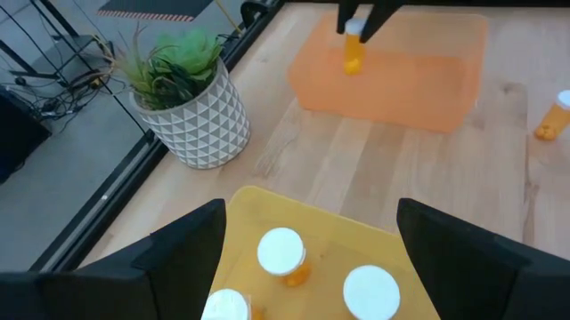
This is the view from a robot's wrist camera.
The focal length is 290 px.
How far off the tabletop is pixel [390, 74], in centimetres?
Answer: About 0.0cm.
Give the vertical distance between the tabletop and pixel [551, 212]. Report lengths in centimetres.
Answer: About 0.0cm.
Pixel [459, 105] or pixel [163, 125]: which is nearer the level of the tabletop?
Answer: Pixel [459, 105].
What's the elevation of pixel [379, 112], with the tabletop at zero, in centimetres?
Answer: About 2.0cm.
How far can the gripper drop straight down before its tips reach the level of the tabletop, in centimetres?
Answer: About 23.0cm.
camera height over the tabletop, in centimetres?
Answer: About 33.0cm.
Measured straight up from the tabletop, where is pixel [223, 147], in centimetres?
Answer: About 3.2cm.
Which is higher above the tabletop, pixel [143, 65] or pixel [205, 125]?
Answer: Pixel [143, 65].
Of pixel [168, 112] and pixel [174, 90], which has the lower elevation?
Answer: Pixel [168, 112].
